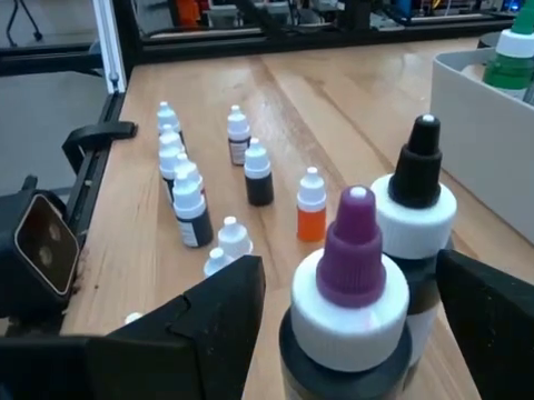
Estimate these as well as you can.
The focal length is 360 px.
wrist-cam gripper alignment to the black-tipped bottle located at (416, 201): 0.7 inches right; 0.8 inches up.
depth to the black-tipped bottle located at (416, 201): 4.0 inches.
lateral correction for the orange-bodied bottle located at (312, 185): 0.6 inches left.
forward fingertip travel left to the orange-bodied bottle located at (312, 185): 4.2 inches.
